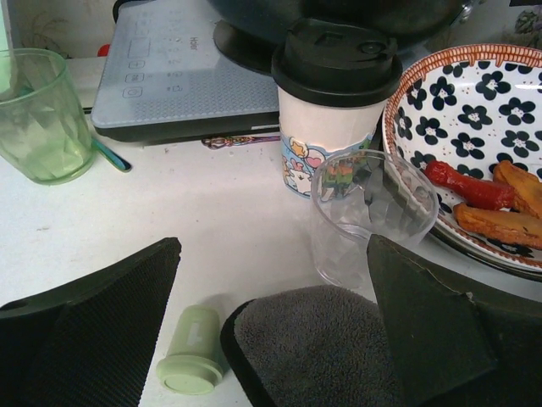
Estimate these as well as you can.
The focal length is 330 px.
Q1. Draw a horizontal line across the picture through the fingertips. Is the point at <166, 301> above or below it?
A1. below

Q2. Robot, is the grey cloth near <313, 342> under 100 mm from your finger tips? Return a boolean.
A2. true

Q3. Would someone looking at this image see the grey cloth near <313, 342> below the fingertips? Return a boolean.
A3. true

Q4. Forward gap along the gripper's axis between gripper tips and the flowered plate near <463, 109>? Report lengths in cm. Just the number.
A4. 17.1

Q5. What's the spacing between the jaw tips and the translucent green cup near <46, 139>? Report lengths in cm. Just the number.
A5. 21.3

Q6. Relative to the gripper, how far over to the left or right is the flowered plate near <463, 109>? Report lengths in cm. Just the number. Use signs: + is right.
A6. +17.4

